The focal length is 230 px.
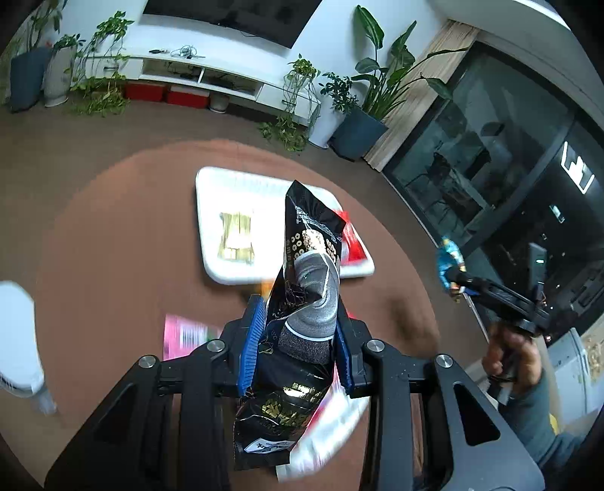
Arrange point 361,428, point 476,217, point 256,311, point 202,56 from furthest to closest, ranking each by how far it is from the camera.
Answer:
point 476,217 → point 202,56 → point 361,428 → point 256,311

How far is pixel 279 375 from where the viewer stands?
0.271 ft

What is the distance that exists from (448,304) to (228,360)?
7.050 ft

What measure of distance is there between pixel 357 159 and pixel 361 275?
2.292 m

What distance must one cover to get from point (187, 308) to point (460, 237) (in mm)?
3139

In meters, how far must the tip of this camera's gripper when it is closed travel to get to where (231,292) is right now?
0.179

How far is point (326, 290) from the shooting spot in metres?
0.100

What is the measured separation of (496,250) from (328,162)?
2.042 metres

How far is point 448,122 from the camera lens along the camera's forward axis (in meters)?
2.190

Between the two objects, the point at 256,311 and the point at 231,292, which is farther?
the point at 231,292

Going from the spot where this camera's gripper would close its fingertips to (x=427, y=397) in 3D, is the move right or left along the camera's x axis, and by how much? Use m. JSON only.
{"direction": "right", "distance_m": 0.044}

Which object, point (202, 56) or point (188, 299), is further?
point (202, 56)

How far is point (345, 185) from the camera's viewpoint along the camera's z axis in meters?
1.939

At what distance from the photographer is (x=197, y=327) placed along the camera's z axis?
237mm

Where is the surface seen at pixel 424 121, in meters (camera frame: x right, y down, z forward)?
(1.551, -1.472, 2.250)

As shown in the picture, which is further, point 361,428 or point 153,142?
point 153,142

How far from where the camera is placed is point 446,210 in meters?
2.515

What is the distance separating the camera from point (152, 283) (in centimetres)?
24.1

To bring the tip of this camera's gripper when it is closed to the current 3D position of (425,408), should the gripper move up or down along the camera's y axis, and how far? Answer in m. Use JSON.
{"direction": "down", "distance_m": 0.020}

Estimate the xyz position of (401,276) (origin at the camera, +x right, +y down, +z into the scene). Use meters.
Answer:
(0.241, 0.075, 0.494)

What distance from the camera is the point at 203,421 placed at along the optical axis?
4.4 centimetres

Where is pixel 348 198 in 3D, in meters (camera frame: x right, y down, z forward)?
(0.143, -0.121, 0.615)

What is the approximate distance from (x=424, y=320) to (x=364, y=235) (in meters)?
0.238

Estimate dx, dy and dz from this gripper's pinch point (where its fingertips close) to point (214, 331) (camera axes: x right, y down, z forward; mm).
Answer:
(-92, 64, 114)

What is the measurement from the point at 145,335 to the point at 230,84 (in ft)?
6.708

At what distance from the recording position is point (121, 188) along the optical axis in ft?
0.966

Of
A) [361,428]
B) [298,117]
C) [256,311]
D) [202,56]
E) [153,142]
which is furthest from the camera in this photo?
[298,117]
